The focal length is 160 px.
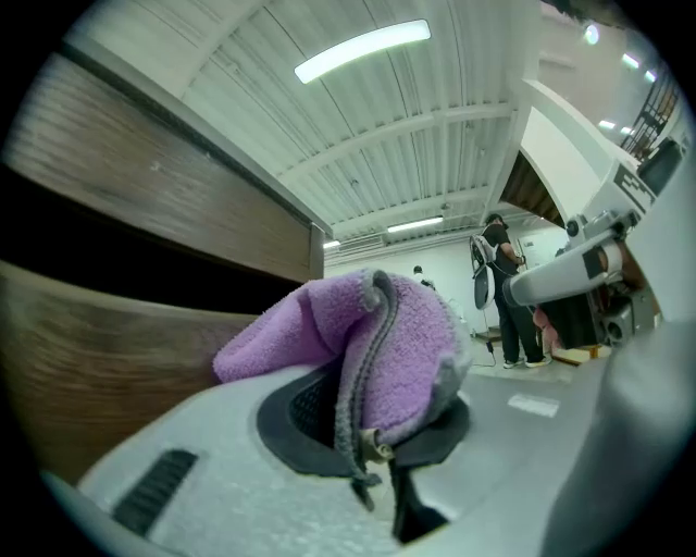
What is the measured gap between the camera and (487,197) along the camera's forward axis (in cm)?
261.9

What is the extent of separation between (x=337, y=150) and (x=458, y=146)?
1.82 metres

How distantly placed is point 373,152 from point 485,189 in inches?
94.89

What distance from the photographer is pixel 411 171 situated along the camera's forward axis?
2.42m

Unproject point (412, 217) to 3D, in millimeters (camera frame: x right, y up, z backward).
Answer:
(1390, 1297, -3582)

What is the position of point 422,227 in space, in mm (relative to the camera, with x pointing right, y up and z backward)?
(1882, 1217, -4165)

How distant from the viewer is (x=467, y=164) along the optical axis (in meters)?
2.18

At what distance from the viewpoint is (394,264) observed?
4.62 metres

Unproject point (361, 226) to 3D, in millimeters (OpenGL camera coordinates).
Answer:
(224, 1142, -3976)

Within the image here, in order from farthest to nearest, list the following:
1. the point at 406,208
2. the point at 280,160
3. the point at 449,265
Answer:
the point at 449,265
the point at 406,208
the point at 280,160

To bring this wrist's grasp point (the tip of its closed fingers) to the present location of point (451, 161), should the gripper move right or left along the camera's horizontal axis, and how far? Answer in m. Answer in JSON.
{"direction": "right", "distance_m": 1.626}

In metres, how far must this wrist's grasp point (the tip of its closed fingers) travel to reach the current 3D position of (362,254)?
4.89

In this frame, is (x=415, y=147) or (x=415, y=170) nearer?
(x=415, y=147)

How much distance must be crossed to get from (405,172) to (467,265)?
2.96 meters

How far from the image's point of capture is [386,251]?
469.9 cm

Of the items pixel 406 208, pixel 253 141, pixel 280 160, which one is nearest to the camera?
pixel 253 141

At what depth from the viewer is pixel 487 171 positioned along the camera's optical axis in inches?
87.29

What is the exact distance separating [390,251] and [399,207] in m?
1.61

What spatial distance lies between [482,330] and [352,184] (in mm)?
4334

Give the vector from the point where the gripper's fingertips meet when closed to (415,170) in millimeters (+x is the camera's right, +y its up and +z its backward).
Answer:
(1047, 1768, -2279)

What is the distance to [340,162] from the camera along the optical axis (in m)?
2.25

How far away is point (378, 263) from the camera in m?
4.80

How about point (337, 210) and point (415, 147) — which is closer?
point (415, 147)

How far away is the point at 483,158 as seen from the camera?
77.62 inches

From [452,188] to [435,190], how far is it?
38.3 centimetres

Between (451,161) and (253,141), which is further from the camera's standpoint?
(451,161)
